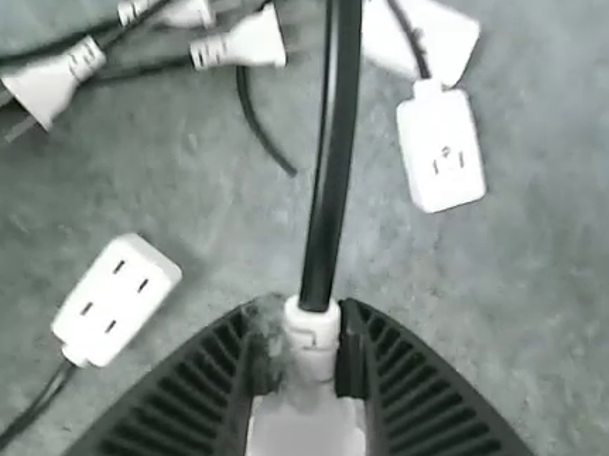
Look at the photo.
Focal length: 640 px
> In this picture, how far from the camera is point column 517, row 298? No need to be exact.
312 mm.
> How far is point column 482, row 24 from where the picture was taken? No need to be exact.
311 mm.
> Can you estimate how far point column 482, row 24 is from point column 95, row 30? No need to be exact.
183 mm.
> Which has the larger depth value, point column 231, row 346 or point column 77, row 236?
Point column 77, row 236.
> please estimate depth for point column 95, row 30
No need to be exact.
289 mm.
